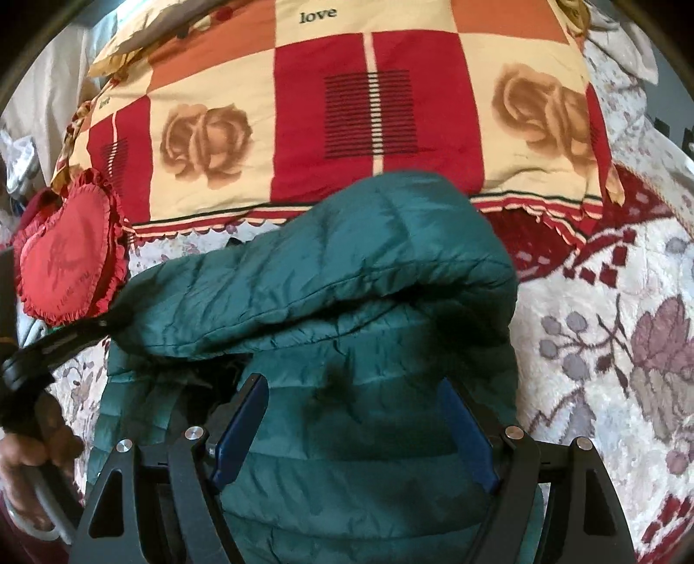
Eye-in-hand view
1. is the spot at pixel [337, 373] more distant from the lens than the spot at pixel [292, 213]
No
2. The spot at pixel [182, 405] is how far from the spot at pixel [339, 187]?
30.2 cm
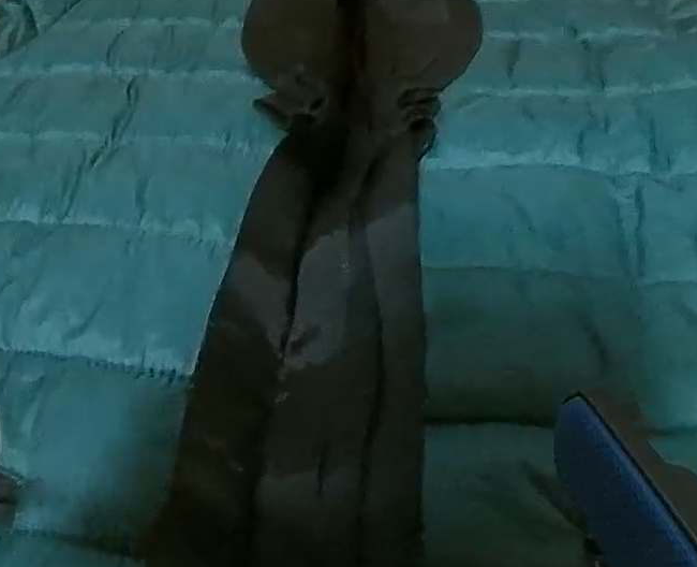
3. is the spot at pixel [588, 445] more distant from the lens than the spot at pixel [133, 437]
No
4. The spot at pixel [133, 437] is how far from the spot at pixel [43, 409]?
3.1 cm
